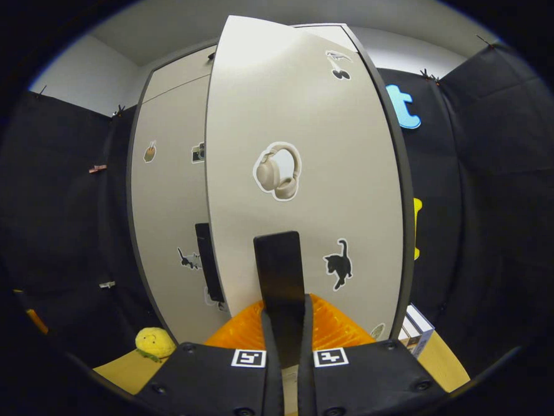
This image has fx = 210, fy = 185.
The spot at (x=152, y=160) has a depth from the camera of 33.5 centimetres.
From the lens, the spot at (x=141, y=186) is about 34.1 centimetres away.
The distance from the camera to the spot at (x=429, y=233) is 71.9 centimetres.
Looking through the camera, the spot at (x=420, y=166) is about 70.6 centimetres away.
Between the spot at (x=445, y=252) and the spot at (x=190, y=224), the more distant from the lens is the spot at (x=445, y=252).
